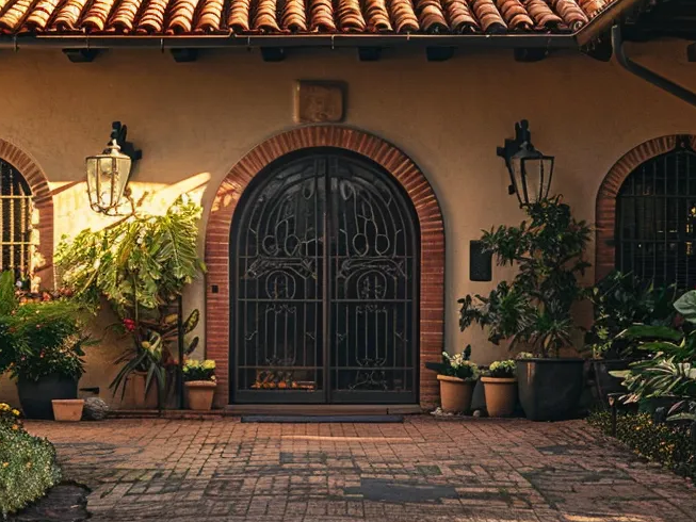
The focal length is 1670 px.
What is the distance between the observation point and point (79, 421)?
1384cm

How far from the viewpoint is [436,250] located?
14.6 m

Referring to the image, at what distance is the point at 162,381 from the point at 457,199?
3.01m

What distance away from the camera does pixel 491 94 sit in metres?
14.6

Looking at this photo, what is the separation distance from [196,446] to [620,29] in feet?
13.6

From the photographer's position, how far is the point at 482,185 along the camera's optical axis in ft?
48.0

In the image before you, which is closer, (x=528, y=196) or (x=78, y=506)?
(x=78, y=506)

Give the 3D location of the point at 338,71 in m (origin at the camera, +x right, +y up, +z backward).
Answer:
(-0.08, 1.65, -14.57)

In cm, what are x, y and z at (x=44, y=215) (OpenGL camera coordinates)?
(-264, 39, -1449)

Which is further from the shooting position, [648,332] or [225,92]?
[225,92]

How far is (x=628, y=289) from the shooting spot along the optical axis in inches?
551

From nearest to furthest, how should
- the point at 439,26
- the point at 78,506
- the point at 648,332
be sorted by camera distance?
the point at 78,506 < the point at 648,332 < the point at 439,26

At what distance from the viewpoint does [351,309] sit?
14.7 meters

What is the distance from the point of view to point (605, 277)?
14410 millimetres

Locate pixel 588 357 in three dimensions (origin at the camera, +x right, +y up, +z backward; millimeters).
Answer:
(2055, -823, -14344)

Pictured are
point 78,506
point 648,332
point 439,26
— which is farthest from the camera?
point 439,26

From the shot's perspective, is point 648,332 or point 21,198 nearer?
point 648,332

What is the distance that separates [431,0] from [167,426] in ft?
14.7

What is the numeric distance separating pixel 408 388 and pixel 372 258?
1.19m

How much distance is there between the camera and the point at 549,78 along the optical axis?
47.8 ft

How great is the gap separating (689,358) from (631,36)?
259 centimetres

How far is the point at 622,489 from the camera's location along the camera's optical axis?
31.2 feet

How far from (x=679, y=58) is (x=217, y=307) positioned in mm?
4518
